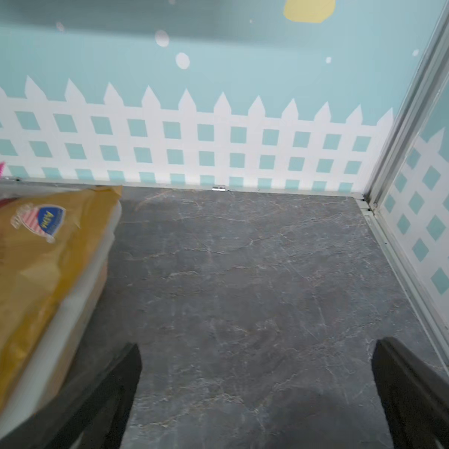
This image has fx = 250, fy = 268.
In a straight line, how far is the yellow-orange bag at 0,273 from the fingertips? 21.0 centimeters
